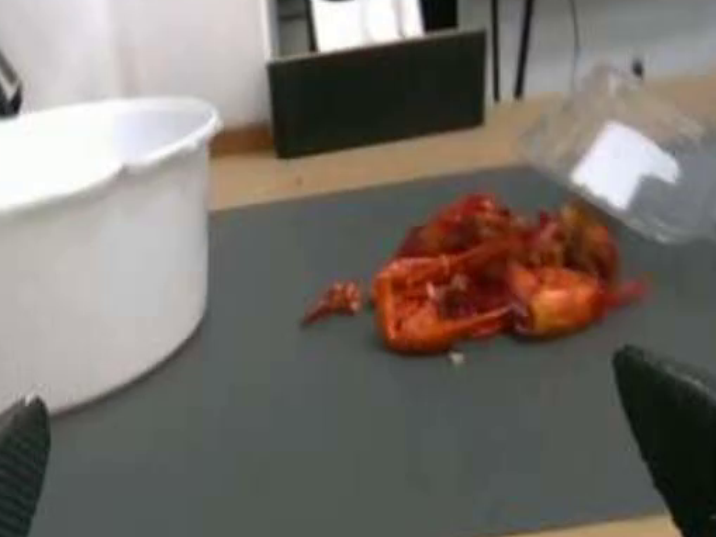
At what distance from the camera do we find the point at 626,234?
1.514ft

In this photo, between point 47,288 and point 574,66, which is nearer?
point 47,288

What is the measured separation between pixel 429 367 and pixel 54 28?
64.2cm

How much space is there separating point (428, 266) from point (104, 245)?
0.19m

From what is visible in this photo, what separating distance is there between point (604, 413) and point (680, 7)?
2.87m

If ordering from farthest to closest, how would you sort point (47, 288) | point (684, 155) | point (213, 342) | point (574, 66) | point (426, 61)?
point (574, 66) > point (426, 61) > point (684, 155) > point (213, 342) > point (47, 288)

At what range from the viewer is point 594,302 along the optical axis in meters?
0.36

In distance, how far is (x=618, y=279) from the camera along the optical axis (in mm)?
409

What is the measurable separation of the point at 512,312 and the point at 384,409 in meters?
0.09

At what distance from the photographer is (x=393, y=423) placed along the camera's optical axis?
306 mm

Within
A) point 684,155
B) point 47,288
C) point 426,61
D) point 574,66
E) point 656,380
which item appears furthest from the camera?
point 574,66

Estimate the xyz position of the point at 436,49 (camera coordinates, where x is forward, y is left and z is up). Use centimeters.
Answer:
(73.6, -7.8, 16.8)

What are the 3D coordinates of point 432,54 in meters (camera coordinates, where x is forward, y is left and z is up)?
(0.737, -0.074, 0.165)

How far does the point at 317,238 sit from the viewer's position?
51.7cm

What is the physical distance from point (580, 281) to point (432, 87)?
41.4cm

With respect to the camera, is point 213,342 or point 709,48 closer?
point 213,342

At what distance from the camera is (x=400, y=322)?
36.9 centimetres

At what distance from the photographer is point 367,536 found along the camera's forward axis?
0.25 m

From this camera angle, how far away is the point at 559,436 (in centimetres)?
28.9

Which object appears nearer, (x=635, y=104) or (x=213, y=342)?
(x=213, y=342)

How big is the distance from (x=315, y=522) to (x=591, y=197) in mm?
237

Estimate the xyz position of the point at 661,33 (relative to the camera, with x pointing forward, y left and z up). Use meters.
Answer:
(2.846, -1.154, 0.672)

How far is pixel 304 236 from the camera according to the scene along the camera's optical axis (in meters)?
0.53
